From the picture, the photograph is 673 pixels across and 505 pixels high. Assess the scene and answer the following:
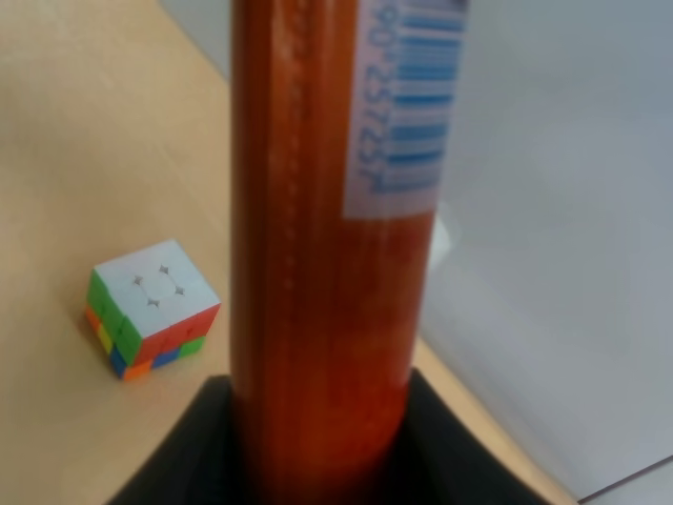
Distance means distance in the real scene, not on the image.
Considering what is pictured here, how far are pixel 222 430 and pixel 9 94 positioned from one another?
0.508 m

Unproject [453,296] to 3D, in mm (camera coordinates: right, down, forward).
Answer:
(90, 25, 524)

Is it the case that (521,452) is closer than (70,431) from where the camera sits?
No

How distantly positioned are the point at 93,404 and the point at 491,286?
0.292 meters

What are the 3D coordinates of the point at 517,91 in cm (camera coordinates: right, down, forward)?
(11.5, -11.5, 42.8)

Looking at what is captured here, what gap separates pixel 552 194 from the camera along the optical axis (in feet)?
1.420

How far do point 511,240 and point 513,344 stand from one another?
0.084 m

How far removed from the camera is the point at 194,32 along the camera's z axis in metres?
0.639

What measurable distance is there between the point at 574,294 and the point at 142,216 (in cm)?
32.0

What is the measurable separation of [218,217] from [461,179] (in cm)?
19.5

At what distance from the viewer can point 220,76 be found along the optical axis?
62.7cm

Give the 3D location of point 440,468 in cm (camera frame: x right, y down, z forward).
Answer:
(1.2, 2.5, 8.2)

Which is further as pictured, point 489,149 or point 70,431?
point 489,149

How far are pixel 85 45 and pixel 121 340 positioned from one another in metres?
0.323

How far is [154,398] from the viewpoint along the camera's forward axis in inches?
16.01

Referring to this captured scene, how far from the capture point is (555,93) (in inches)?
16.11

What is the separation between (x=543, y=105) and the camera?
418 millimetres

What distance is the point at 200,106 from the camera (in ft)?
1.943

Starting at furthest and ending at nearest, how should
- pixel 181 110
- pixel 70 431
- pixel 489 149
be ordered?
pixel 181 110
pixel 489 149
pixel 70 431

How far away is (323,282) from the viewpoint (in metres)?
0.084

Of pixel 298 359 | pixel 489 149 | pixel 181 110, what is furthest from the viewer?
pixel 181 110

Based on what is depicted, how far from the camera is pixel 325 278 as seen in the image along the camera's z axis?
0.276 ft
